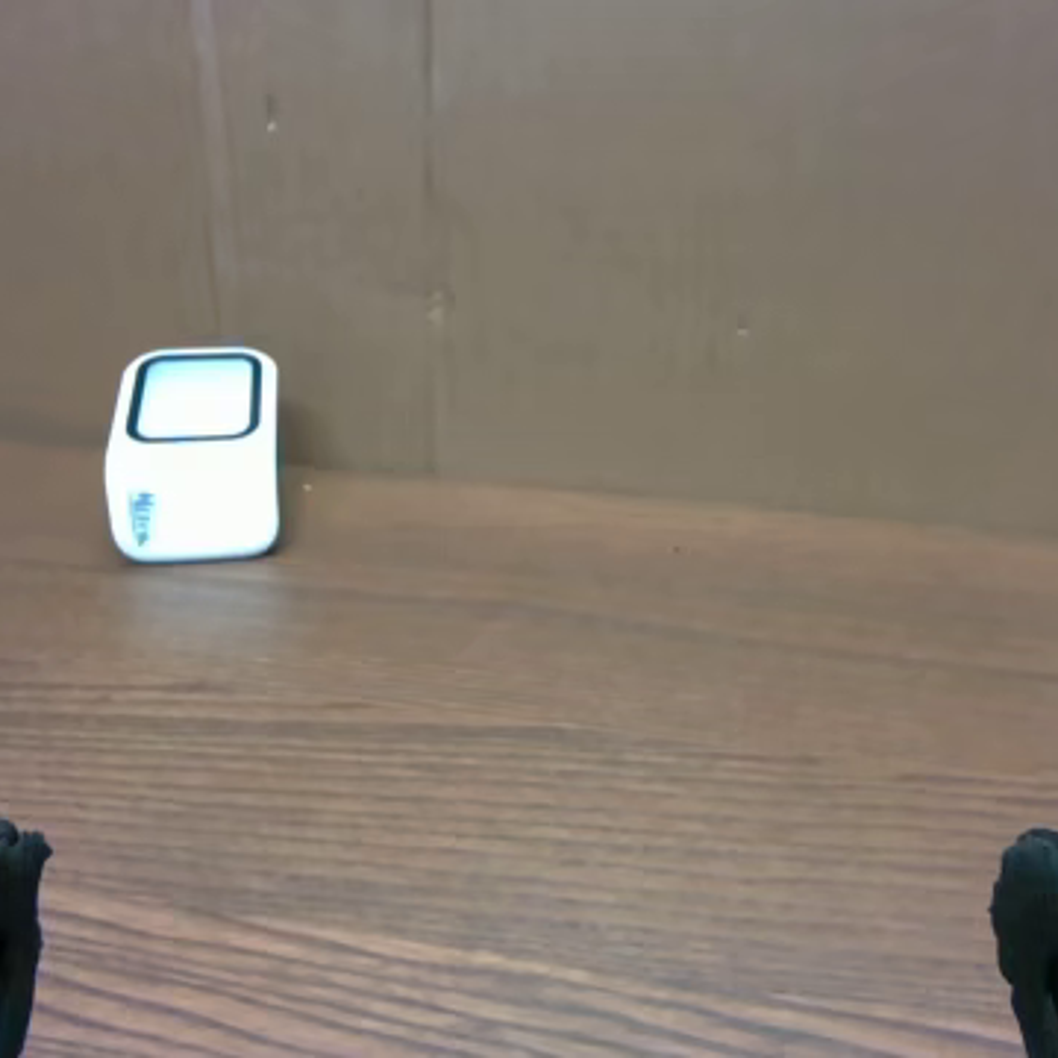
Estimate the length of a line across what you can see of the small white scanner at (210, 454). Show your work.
True size ≈ 8.8 cm
Endpoints: (107, 454), (274, 454)
Apparent size = 274 - 107 = 167 px
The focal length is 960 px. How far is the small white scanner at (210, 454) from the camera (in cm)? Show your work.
Depth = focal length · true size / apparent size = 960 · 8.8 / 167 = 50.6 cm
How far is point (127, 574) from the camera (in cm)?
51.8
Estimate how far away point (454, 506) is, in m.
0.611
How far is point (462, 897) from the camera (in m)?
0.325
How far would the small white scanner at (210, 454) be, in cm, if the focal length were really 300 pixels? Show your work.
Depth = focal length · true size / apparent size = 300 · 8.8 / 167 = 15.8 cm
